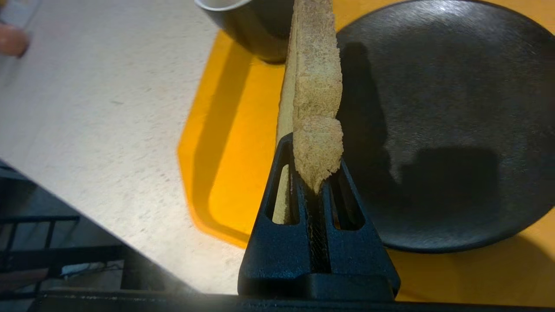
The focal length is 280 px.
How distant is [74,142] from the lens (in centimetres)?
39.9

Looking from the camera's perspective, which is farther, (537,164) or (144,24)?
(144,24)

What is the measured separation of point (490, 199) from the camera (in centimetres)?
18.6

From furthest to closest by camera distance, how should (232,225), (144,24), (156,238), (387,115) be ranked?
(144,24)
(156,238)
(232,225)
(387,115)

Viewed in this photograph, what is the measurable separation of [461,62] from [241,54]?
208mm

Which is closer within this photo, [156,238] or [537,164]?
[537,164]

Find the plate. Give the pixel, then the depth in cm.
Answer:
(455,121), 20.7 cm

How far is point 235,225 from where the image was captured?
0.270 metres

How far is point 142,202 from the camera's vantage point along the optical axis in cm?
32.4

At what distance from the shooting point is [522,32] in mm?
194

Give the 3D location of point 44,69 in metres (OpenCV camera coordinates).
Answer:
(-0.410, -0.155, 0.478)

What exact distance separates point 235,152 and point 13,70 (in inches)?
21.24

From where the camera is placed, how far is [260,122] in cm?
28.5

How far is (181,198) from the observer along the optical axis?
30.5 centimetres

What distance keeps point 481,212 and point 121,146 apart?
0.390 m

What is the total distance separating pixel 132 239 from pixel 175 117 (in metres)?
0.152

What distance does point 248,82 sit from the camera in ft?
0.995

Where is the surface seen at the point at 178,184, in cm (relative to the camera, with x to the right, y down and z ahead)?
(-11.3, 3.1, 31.0)
